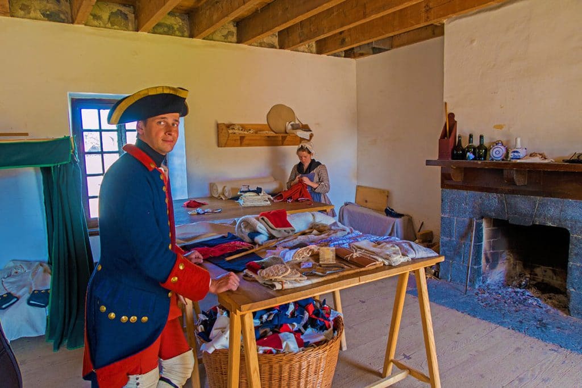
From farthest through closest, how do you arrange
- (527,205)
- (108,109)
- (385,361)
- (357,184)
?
(357,184)
(108,109)
(527,205)
(385,361)

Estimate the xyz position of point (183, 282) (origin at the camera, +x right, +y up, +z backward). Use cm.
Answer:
(-39, -32, -144)

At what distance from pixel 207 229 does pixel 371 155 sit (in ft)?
10.1

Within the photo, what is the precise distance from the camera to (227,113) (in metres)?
4.68

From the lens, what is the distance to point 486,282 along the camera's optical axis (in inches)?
152

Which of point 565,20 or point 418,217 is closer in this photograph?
point 565,20

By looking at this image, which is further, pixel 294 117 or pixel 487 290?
pixel 294 117

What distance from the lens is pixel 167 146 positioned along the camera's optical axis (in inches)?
61.3

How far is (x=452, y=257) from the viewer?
3932 mm

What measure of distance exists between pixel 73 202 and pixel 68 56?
5.72 ft

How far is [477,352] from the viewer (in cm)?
268

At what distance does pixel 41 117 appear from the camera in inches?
145

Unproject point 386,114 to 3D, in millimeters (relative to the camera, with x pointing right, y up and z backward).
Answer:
(1260, 1047, -5273)

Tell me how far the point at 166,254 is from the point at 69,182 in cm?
181

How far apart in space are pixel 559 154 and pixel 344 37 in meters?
2.76

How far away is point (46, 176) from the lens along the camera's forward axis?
9.35 ft

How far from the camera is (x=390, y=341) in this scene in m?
2.35

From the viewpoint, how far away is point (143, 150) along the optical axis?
153 cm

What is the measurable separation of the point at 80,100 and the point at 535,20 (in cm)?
417

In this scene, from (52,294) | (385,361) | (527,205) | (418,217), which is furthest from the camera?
(418,217)

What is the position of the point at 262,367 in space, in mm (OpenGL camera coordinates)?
(-122, -751, -1736)

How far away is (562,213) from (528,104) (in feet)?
3.09
